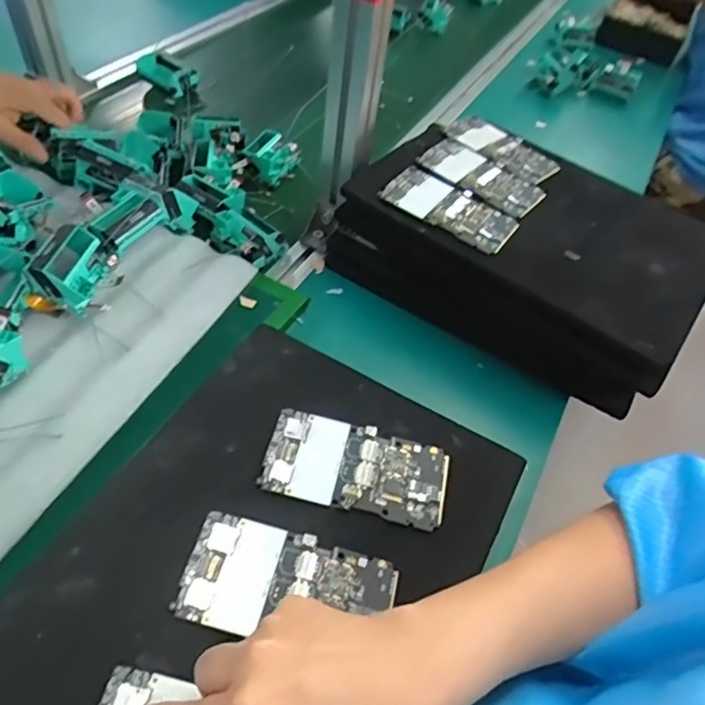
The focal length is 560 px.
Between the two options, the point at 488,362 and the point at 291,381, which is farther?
the point at 488,362

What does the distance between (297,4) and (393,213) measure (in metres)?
0.55

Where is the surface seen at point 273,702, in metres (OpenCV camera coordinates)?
(-0.034, 0.152, 0.243)

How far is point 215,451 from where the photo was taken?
40.5 cm

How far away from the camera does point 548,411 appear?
53.7cm

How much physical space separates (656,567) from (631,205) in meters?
0.43

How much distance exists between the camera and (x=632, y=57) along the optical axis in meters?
0.74

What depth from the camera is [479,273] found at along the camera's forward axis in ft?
1.66

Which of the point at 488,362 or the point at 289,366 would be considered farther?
the point at 488,362

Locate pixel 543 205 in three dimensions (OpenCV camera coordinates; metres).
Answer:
(0.192, -0.148, 0.566)

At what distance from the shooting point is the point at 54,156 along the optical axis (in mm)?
596

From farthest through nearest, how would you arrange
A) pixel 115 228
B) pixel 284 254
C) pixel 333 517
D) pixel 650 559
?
pixel 284 254 → pixel 115 228 → pixel 333 517 → pixel 650 559

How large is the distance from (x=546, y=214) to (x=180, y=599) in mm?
472

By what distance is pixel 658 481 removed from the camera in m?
0.35

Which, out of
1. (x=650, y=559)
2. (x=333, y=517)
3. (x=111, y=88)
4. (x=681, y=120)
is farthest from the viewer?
(x=681, y=120)

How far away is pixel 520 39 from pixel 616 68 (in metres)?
0.21

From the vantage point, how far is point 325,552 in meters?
0.36

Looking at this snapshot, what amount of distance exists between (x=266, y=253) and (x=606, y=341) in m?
0.34

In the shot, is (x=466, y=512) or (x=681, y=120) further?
(x=681, y=120)

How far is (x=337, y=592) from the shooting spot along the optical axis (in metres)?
0.35

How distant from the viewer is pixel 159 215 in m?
0.54

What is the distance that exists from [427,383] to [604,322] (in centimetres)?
17.6

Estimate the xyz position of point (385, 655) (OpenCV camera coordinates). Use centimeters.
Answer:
(1.5, 14.1, 26.1)
